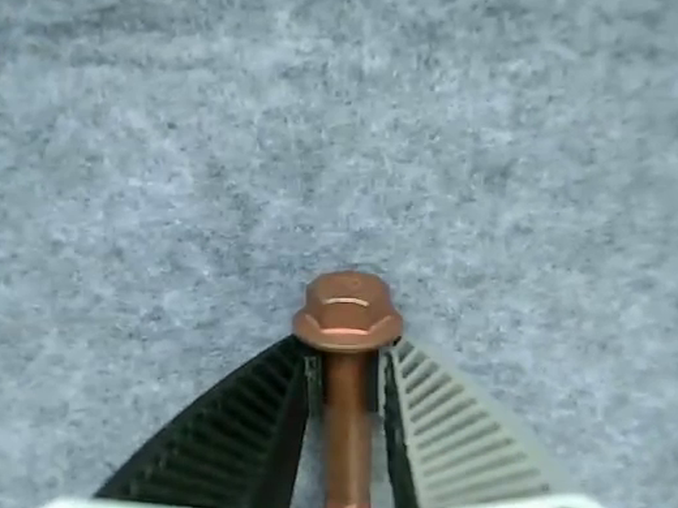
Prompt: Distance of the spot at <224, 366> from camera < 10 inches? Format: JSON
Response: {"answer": true}

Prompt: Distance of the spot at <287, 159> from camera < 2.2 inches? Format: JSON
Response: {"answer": false}

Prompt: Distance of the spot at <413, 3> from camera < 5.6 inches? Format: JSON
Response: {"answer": true}

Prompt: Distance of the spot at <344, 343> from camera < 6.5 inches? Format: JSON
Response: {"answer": true}

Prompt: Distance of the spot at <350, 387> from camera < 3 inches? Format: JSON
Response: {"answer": false}

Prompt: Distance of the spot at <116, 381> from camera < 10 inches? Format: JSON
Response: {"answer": true}

